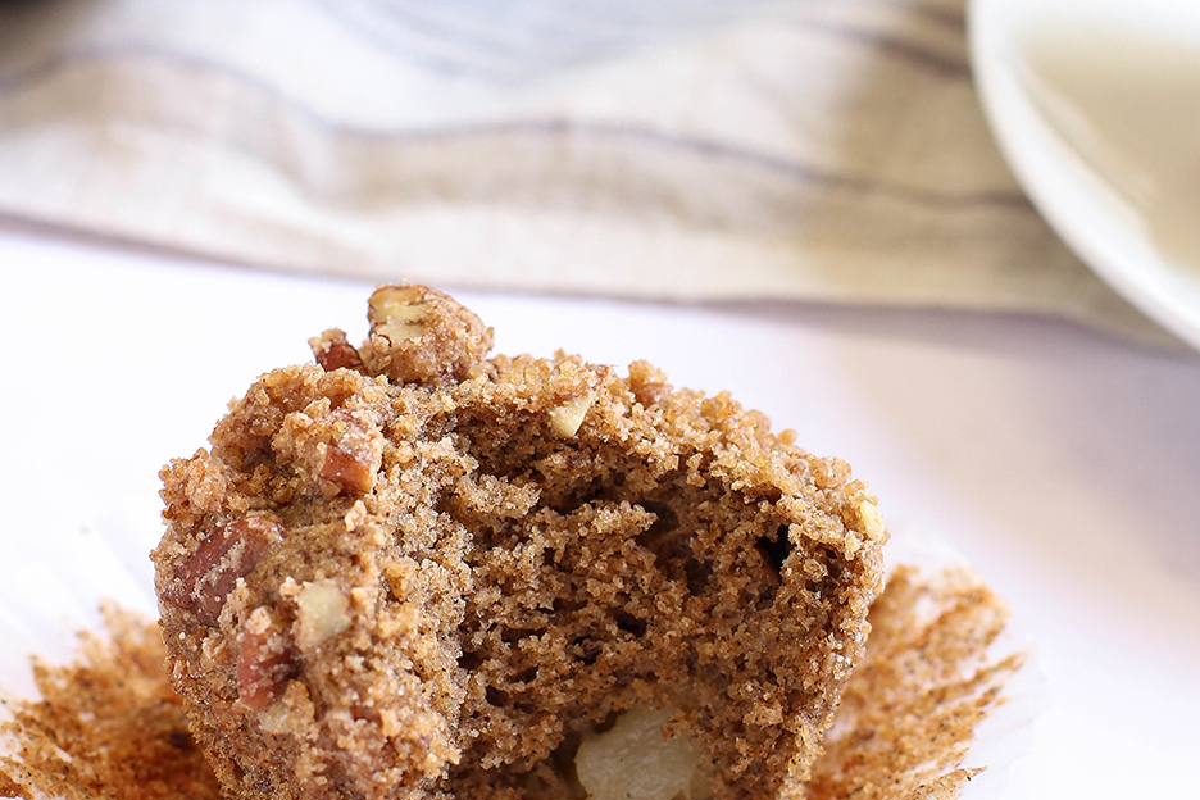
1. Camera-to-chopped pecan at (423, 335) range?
Close to 25.9 cm.
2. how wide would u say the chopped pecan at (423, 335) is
Close to 1.0 cm.
